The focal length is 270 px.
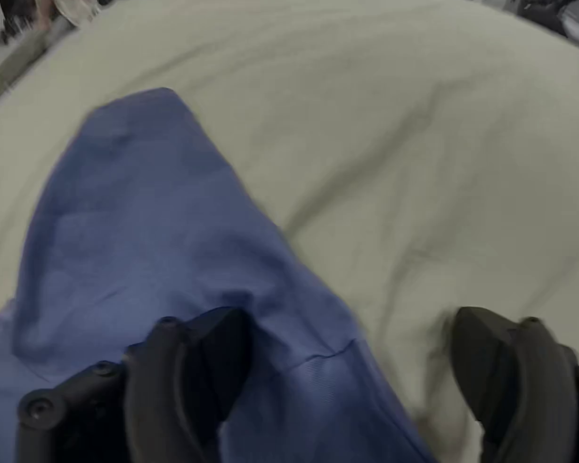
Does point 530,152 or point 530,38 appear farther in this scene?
point 530,38

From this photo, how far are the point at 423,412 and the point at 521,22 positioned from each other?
1.955 ft

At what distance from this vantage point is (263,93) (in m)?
0.159

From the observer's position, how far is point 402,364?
0.090 metres

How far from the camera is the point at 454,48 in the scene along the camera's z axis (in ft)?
0.583

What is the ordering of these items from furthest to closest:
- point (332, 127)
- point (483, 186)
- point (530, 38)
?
point (530, 38) > point (332, 127) > point (483, 186)

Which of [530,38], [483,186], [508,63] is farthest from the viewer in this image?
[530,38]

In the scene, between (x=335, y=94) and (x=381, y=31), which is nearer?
(x=335, y=94)

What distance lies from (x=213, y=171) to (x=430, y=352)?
0.136 metres

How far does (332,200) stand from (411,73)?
12.9 centimetres

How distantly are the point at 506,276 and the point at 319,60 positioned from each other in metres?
0.187

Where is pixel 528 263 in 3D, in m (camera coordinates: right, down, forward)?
(0.101, 0.018, 0.084)

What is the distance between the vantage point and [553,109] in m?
0.127

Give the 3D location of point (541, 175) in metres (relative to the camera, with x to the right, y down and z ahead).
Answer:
(0.141, -0.028, 0.103)

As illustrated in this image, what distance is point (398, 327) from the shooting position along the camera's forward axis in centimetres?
9.5

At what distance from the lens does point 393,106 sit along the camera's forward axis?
0.140 meters

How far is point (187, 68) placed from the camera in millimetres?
193

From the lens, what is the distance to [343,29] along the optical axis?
203 millimetres

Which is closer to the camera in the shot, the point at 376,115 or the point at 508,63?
the point at 376,115

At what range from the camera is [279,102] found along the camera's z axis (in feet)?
0.497

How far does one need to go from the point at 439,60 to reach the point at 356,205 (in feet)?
0.551

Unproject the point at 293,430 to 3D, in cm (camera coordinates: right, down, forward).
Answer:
(-0.3, 7.6, 8.6)

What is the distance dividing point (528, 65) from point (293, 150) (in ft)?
0.921
